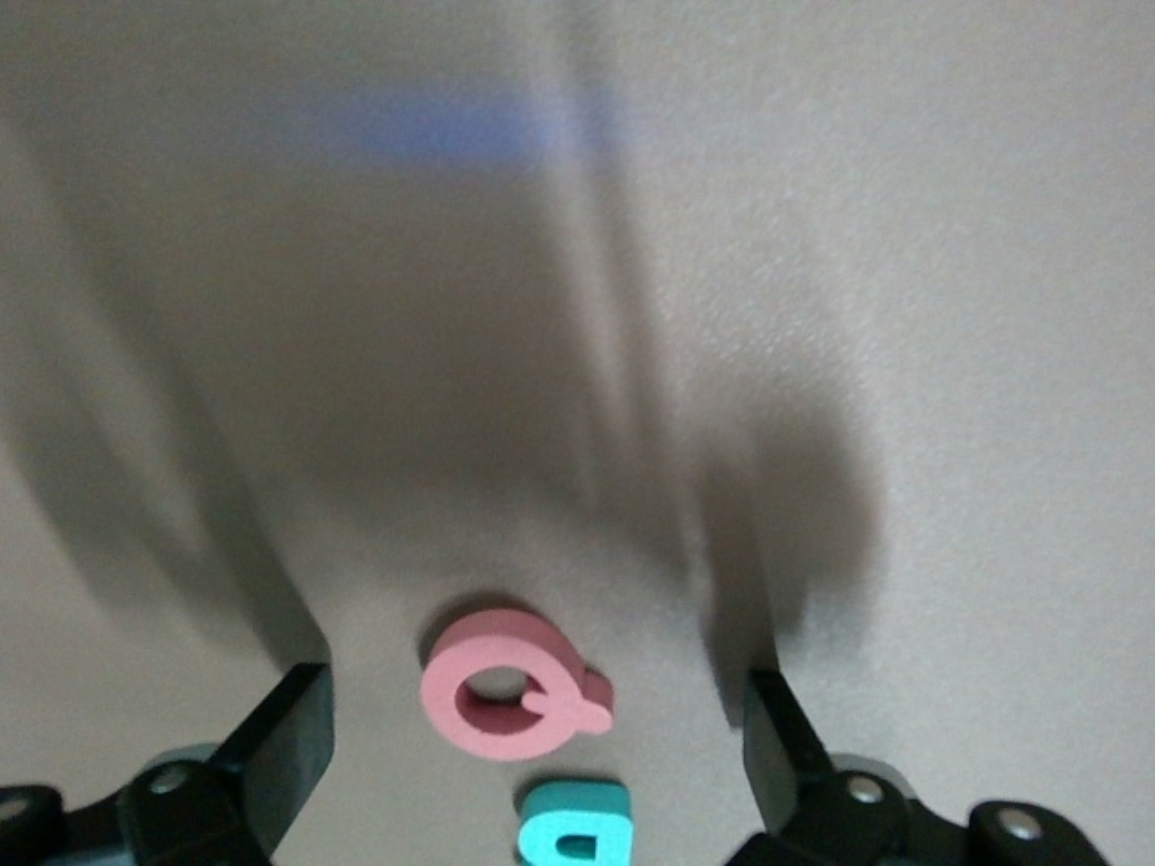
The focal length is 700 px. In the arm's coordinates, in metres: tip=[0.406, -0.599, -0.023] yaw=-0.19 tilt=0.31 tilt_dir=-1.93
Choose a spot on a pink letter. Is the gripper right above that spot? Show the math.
Pink letter: pixel (509, 682)
Where the gripper would land: (539, 705)
Gap right in the image ≈ -0.004 m
Gap up in the image ≈ 0.020 m
Image right, in the arm's axes = (cos(yaw), sin(yaw)) = (cos(-0.19), sin(-0.19)) = (0.982, -0.189)
Image up, in the arm's axes = (-sin(yaw), cos(yaw)) = (0.189, 0.982)
Move = gap right · image right + gap up · image up = -0.004 · (0.982, -0.189) + 0.020 · (0.189, 0.982) = (0.000, 0.020) m
Goal = tip + move = (0.406, -0.599) + (0.000, 0.020) = (0.406, -0.579) m
Distance to move = √(0.000² + 0.020²) = 0.02000 m
Lined up (within 0.02 m)? 0.02000 ≥ 0.02, so no
